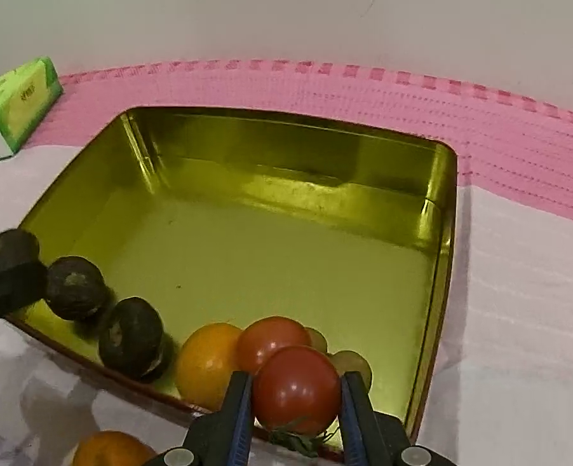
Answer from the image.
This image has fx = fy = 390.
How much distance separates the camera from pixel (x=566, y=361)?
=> 0.167m
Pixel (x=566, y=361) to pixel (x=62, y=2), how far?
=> 0.626m
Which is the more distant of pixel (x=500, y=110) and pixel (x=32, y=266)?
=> pixel (x=500, y=110)
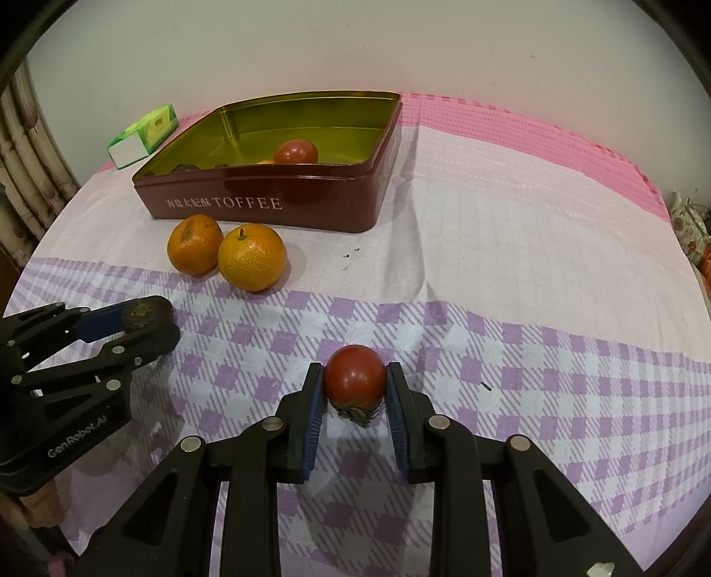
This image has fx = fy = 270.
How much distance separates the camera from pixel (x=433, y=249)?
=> 0.168m
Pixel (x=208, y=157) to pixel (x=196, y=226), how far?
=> 0.197m
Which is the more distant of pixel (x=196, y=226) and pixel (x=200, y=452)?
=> pixel (x=196, y=226)
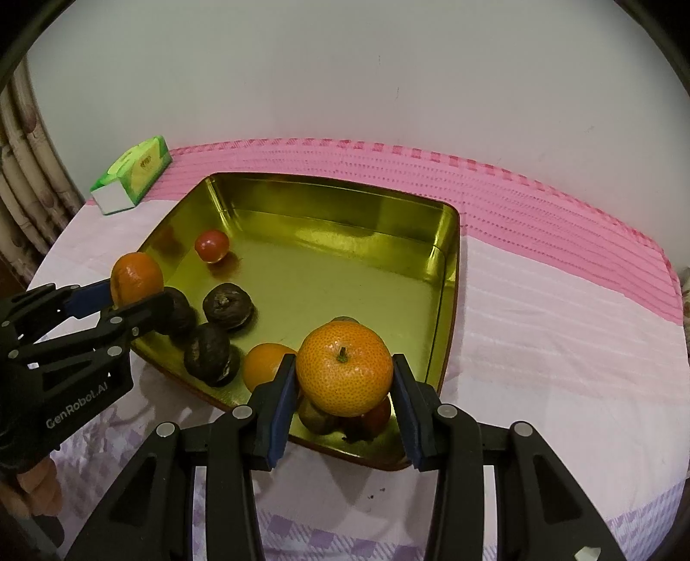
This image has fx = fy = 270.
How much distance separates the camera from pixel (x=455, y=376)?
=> 0.158m
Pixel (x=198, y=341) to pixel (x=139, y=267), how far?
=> 0.061m
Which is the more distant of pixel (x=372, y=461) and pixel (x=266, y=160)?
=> pixel (x=266, y=160)
